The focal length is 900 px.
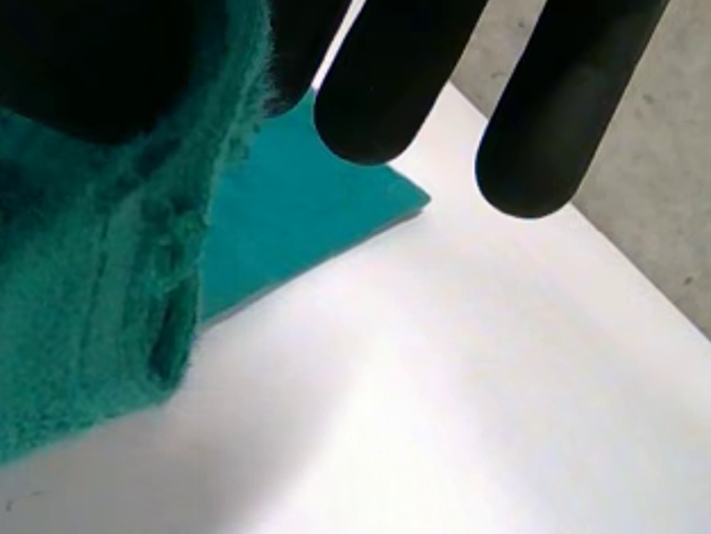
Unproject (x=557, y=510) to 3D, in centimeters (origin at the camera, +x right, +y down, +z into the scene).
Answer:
(6.5, 7.9, 31.1)

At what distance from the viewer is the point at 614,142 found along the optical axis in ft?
2.048

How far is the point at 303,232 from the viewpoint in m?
0.315

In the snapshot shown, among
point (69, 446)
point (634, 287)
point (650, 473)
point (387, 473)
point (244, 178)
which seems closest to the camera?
point (69, 446)

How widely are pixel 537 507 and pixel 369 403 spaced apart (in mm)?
71

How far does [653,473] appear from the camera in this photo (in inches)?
15.36

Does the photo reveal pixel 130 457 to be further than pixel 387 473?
No

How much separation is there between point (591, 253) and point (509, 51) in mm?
156

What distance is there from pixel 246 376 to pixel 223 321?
18 millimetres

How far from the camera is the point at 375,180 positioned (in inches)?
15.30

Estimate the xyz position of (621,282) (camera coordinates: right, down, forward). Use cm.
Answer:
(16.4, 0.9, 58.1)

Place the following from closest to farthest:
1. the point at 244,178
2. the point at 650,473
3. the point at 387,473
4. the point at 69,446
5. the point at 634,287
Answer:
the point at 69,446, the point at 387,473, the point at 244,178, the point at 650,473, the point at 634,287

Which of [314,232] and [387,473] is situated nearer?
[387,473]

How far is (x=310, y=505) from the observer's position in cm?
22.5

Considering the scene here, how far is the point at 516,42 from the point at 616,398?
0.974ft

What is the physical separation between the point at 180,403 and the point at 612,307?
356mm

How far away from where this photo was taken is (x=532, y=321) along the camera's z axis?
417 millimetres

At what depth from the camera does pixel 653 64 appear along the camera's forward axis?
1.978ft

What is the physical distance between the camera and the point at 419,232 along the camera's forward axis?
1.302 feet

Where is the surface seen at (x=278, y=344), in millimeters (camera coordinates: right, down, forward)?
(-23, 22, 263)

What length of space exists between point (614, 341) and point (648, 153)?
191 millimetres

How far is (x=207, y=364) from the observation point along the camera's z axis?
23.3 cm

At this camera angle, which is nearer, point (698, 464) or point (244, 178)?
point (244, 178)
